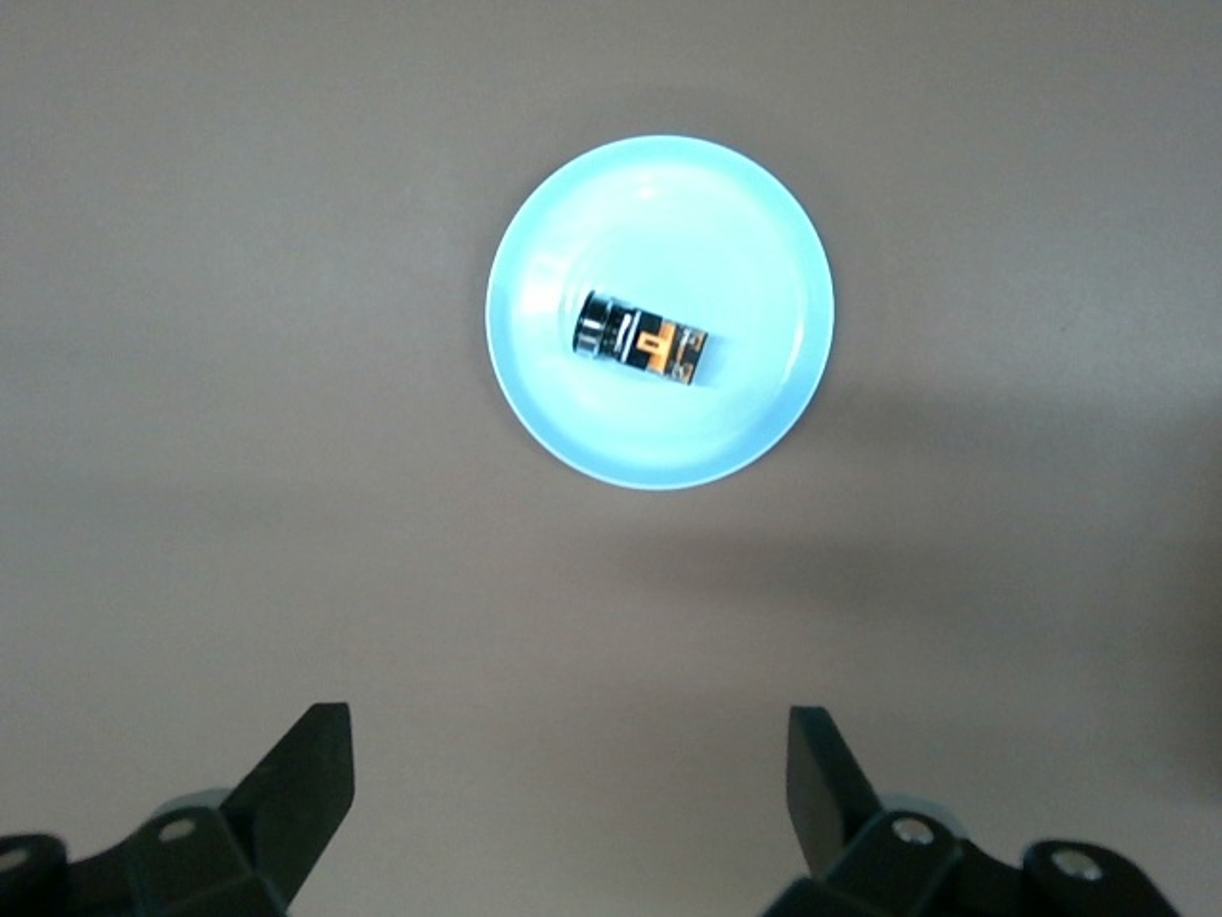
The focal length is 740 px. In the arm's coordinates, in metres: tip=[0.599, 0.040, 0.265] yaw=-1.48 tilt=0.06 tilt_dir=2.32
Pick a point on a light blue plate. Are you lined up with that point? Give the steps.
Light blue plate: pixel (676, 228)
Spot straight below the gripper: (622, 514)
Gap right in the image: about 0.033 m
Gap up in the image: about 0.160 m
Image right, in the arm's axes = (cos(yaw), sin(yaw)) = (cos(-1.48), sin(-1.48)) = (0.091, -0.996)
Image up, in the arm's axes = (-sin(yaw), cos(yaw)) = (0.996, 0.091)
Move = gap right * image right + gap up * image up = 0.033 * (0.091, -0.996) + 0.160 * (0.996, 0.091) = (0.162, -0.018) m
New position = tip + move = (0.599, 0.040) + (0.162, -0.018) = (0.761, 0.022) m
Distance to move = sqrt(0.162^2 + (-0.018)^2) = 0.163 m
Lined up (within 0.02 m)? 0.163 >= 0.02, so no
